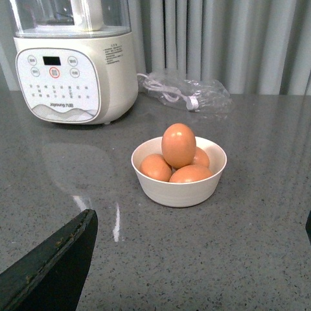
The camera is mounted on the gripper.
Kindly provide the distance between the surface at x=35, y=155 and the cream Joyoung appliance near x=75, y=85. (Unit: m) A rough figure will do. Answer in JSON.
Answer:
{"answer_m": 0.14}
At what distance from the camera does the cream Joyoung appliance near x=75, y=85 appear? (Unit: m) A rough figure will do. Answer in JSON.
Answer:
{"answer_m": 0.46}
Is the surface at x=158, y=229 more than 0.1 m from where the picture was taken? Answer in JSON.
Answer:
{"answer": true}
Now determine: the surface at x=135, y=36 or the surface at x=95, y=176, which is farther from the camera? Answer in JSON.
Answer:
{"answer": "surface at x=135, y=36"}
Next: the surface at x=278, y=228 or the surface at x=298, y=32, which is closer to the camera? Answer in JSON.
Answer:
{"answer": "surface at x=278, y=228"}
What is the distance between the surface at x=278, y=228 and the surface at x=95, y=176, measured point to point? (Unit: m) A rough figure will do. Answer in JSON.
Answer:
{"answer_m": 0.25}
